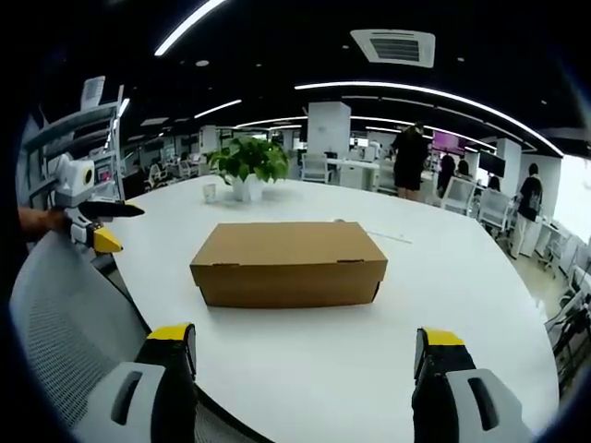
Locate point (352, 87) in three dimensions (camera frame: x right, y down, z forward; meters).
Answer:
(1.209, -3.794, 3.754)

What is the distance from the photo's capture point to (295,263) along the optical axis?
10.49 inches

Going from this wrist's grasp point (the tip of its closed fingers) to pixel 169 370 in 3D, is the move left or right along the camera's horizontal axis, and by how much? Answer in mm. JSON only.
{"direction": "left", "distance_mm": 69}

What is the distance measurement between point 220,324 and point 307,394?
168 millimetres

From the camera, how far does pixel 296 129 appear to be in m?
5.409

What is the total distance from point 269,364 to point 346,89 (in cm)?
568.6

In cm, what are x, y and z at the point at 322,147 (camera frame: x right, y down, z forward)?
(55.2, -270.7, 541.7)

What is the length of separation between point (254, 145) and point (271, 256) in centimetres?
63.3

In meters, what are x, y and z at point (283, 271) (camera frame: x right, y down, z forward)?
(-0.030, 0.048, 0.268)

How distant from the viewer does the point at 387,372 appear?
193 mm

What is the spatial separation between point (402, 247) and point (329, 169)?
324.0cm

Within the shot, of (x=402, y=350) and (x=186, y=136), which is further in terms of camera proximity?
(x=186, y=136)

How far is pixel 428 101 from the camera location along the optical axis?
3372mm

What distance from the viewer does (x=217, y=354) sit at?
212 mm

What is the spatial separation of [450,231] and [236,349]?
81.4 centimetres

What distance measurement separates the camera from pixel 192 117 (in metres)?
4.670

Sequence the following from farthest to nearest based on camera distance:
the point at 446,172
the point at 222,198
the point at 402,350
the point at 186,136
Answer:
1. the point at 186,136
2. the point at 446,172
3. the point at 222,198
4. the point at 402,350

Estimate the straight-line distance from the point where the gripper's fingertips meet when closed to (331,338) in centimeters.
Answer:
15.6

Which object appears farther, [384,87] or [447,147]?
[384,87]

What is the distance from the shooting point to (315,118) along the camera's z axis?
5069 mm

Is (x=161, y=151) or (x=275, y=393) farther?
(x=161, y=151)

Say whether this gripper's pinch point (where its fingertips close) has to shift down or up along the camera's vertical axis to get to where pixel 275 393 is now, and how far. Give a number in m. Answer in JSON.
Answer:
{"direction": "down", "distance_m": 0.127}

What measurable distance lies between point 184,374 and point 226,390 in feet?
0.544

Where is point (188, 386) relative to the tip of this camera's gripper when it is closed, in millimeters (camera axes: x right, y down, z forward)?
(-64, 12, -70)

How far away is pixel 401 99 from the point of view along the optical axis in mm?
3701

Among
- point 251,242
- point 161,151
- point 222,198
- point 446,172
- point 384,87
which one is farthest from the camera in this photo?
point 161,151

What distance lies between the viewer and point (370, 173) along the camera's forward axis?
327.5 centimetres
